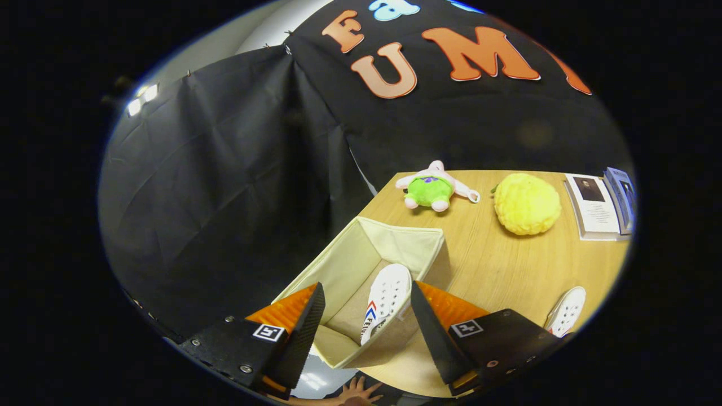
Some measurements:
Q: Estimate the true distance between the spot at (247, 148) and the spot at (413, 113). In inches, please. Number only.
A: 31.1
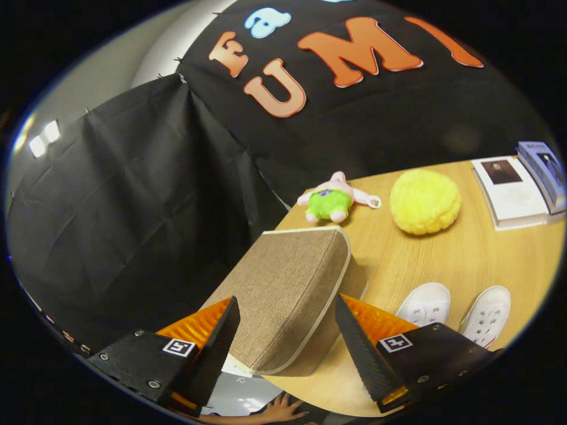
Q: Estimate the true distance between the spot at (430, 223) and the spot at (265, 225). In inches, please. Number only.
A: 38.0
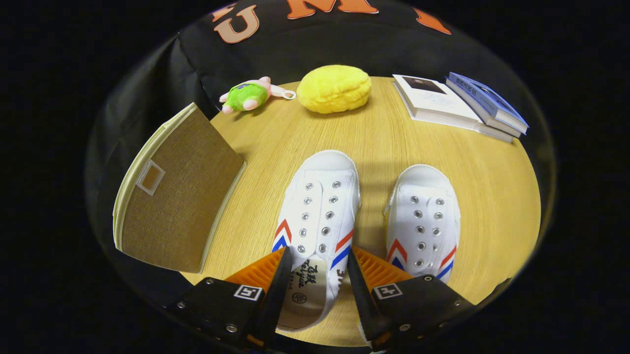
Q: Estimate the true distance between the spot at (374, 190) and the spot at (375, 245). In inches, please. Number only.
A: 3.3
